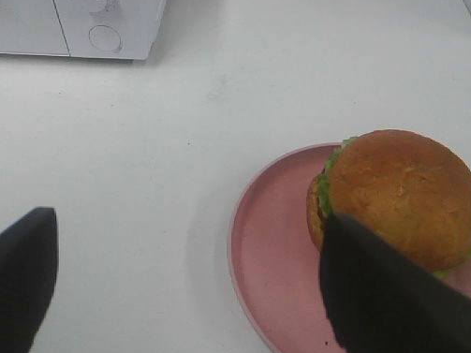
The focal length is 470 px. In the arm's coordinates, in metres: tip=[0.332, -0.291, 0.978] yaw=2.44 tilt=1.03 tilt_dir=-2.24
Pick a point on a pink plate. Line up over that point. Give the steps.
Pink plate: pixel (269, 261)
Where the gripper would land: below the picture
Offset right in the picture ≈ 0.051 m
Offset up in the picture ≈ 0.093 m
Picture right, in the arm's axes = (cos(yaw), sin(yaw)) = (cos(2.44), sin(2.44)) = (-0.764, 0.645)
Picture up, in the arm's axes = (-sin(yaw), cos(yaw)) = (-0.645, -0.764)
Move = offset right · picture right + offset up · picture up = 0.051 · (-0.764, 0.645) + 0.093 · (-0.645, -0.764) = (-0.099, -0.038) m
New position = tip + move = (0.332, -0.291) + (-0.099, -0.038) = (0.233, -0.329) m
Distance to move = √((-0.099)² + (-0.038)²) = 0.106 m
Lined up before the move (within 0.02 m)? 0.106 ≥ 0.02, so no
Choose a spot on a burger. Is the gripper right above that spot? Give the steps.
Burger: pixel (400, 196)
Where the gripper would land: below the picture
Offset right in the picture ≈ 0.126 m
Offset up in the picture ≈ 0.096 m
Picture right, in the arm's axes = (cos(yaw), sin(yaw)) = (cos(2.44), sin(2.44)) = (-0.764, 0.645)
Picture up, in the arm's axes = (-sin(yaw), cos(yaw)) = (-0.645, -0.764)
Move = offset right · picture right + offset up · picture up = 0.126 · (-0.764, 0.645) + 0.096 · (-0.645, -0.764) = (-0.158, 0.008) m
New position = tip + move = (0.332, -0.291) + (-0.158, 0.008) = (0.174, -0.283) m
Distance to move = √((-0.158)² + 0.008²) = 0.158 m
Lined up (within 0.02 m)? 0.158 ≥ 0.02, so no
